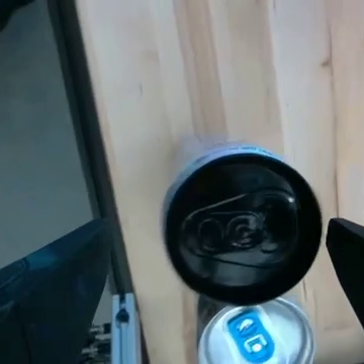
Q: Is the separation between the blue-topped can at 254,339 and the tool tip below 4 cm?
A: Nope
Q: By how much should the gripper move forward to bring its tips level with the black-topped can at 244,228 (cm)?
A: Around 0.5 cm
